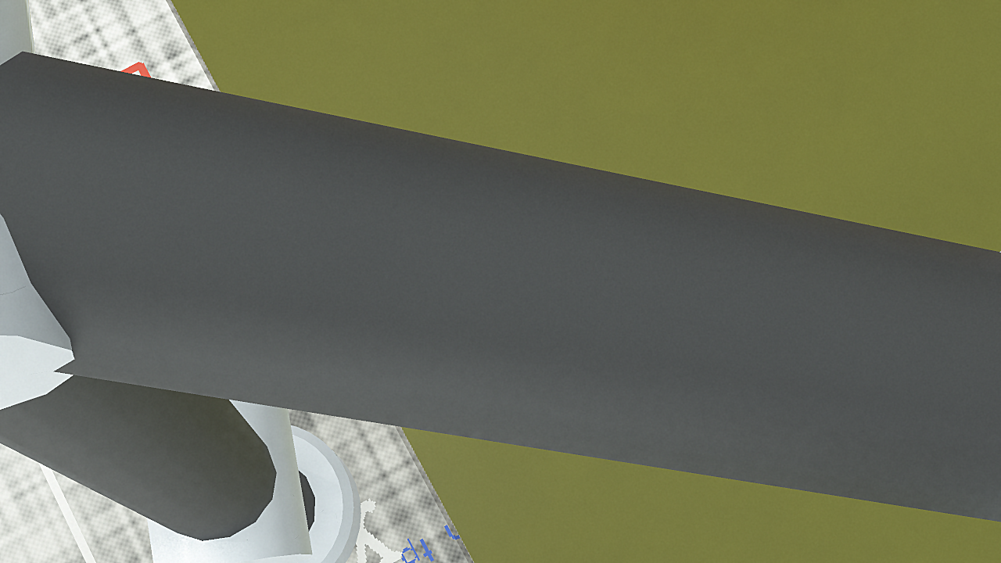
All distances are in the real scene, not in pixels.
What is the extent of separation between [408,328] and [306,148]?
28 mm

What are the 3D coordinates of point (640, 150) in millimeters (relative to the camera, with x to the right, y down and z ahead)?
(145, -135, 1588)

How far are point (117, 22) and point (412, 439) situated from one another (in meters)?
0.842

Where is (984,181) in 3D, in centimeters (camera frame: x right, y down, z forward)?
(49.5, -10.2, 157.0)

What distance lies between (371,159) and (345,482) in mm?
451

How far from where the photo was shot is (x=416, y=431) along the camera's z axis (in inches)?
60.04

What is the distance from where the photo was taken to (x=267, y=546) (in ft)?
1.744

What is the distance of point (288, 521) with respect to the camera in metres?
0.542

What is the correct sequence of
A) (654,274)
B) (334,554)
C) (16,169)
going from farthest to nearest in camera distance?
(334,554) → (654,274) → (16,169)

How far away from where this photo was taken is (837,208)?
156.7 cm

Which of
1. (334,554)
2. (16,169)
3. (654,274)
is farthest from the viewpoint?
(334,554)

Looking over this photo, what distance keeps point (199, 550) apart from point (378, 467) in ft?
0.535

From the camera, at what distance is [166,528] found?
0.534m

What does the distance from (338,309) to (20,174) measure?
4.4cm

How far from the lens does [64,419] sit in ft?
0.961

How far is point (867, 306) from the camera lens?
0.736 feet

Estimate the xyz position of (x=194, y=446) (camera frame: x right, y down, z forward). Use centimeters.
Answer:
(-7.7, 4.2, 38.9)

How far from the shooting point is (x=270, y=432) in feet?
1.798

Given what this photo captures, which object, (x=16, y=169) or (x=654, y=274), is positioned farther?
(x=654, y=274)

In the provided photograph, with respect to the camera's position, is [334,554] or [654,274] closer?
[654,274]

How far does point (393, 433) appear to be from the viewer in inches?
26.98

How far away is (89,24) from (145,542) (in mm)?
249

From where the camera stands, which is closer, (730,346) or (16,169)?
(16,169)
